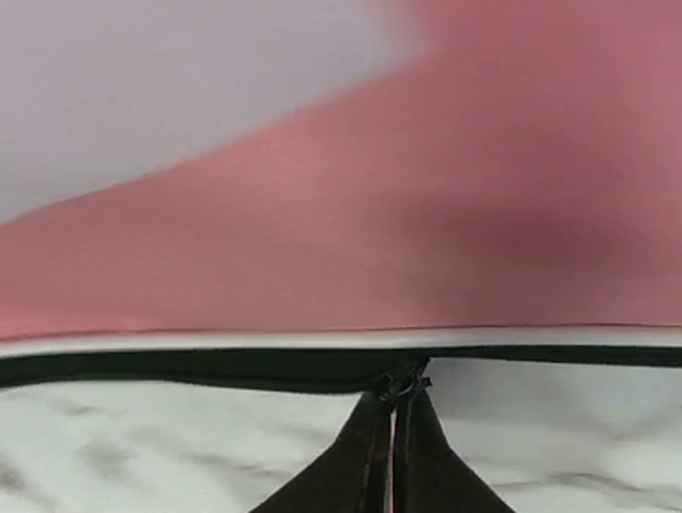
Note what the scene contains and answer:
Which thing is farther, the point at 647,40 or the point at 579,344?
the point at 579,344

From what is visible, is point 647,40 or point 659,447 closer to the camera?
point 647,40

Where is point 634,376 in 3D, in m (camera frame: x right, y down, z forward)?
(0.057, 0.023, 0.130)

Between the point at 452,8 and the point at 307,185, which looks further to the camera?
the point at 307,185

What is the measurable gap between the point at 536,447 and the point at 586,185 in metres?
0.066

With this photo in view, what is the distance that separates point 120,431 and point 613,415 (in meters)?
0.124

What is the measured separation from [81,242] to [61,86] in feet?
0.101

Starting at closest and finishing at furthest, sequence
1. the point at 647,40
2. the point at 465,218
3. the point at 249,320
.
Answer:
the point at 647,40 < the point at 465,218 < the point at 249,320

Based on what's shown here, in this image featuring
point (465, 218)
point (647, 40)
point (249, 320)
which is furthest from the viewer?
point (249, 320)

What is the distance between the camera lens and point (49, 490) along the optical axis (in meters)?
0.213

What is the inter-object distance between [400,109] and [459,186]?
0.052 ft

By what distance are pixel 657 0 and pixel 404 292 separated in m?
0.064

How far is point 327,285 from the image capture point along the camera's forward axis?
134 mm

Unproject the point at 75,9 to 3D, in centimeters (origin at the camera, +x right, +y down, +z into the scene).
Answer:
(-4.2, -3.9, 12.0)

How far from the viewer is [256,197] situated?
128 millimetres

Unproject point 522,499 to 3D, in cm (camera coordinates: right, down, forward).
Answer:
(4.3, 5.7, 15.8)

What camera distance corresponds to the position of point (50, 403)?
7.40 inches

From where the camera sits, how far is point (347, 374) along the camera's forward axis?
0.150 m

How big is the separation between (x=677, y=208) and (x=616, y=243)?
11 millimetres

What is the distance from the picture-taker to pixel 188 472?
0.189 metres

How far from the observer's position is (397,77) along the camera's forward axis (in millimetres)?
110

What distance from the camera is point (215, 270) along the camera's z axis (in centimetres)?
13.9

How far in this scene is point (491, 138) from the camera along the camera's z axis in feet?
0.364
